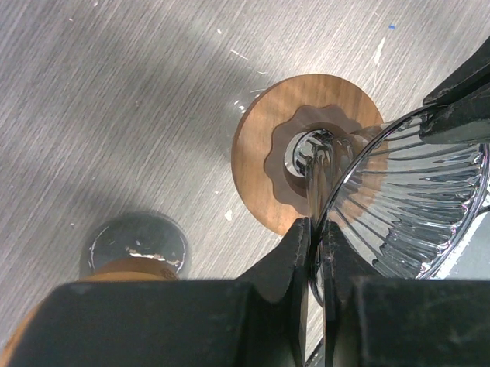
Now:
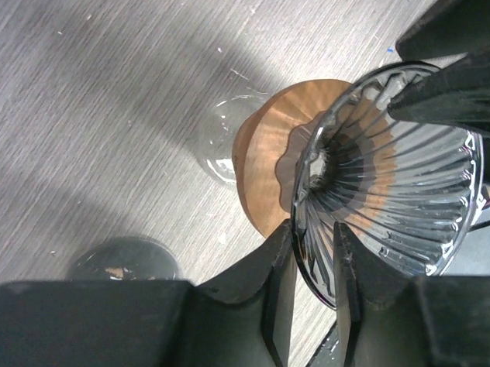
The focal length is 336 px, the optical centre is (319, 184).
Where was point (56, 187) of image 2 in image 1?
[73, 164]
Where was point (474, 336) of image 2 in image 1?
on the gripper
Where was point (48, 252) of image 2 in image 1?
[68, 224]
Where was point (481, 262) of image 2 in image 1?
out of view
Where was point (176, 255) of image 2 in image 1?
[185, 230]
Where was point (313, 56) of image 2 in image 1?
[312, 35]
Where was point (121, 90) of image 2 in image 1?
[128, 72]
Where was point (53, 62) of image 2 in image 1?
[66, 47]
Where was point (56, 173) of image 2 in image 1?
[72, 150]
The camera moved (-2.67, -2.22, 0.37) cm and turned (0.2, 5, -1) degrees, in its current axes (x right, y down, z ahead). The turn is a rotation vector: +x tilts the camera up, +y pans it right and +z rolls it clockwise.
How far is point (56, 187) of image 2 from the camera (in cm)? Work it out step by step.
Match in image 1: (73, 164)
Lens distortion: small
Corrected for the turn = (73, 164) rotated by (-0.2, -5, 1) degrees = (25, 159)
Shift in x = 25 − 56 = -31 px
Pixels from centre = 25 − 319 = -294 px
Depth = (focal length × move right − pixels from centre × move ahead) / shift = (336 × (-2.67) − (-294) × 0.37) / (-31) = (-897.12 − (-108.78)) / (-31) = -788.34 / (-31) = 25.4 cm
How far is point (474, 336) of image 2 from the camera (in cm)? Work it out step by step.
Match in image 1: it moves with the camera, so can't triangulate
Estimated depth ≈ 3.1 cm
